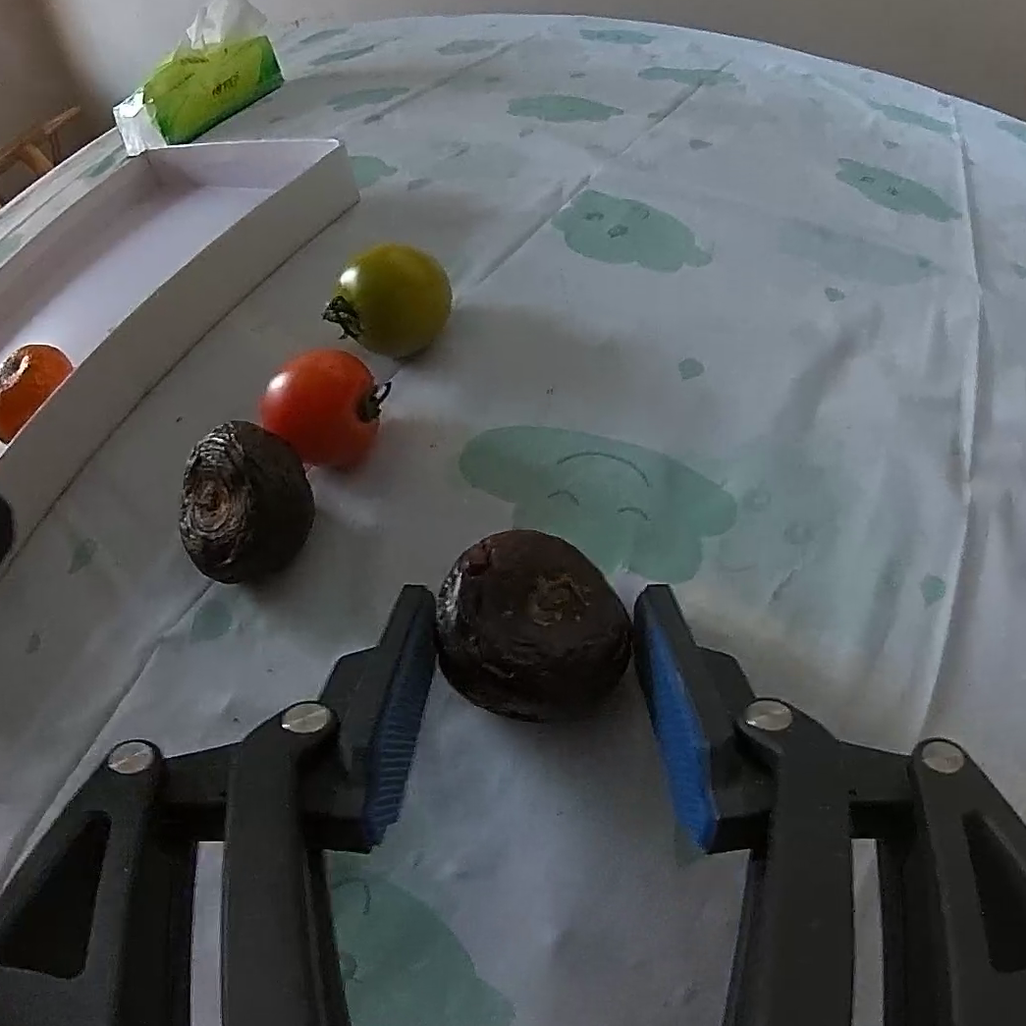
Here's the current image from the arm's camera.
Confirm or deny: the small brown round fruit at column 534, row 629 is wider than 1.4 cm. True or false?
true
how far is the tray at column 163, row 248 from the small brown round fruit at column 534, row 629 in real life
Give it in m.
0.285 m
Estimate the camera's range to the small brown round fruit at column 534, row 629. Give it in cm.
10.2 cm
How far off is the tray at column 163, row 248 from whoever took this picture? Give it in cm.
26.2 cm
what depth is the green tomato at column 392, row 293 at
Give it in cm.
16.5 cm
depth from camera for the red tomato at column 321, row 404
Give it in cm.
14.4 cm
